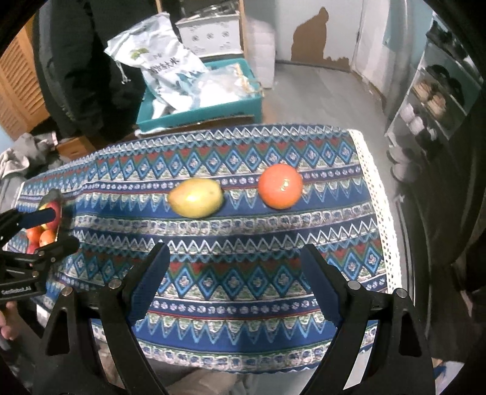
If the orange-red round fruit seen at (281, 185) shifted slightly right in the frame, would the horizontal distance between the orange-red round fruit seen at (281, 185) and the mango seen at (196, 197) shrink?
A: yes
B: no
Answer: B
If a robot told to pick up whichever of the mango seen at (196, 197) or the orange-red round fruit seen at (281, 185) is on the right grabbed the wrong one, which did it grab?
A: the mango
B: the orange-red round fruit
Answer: A
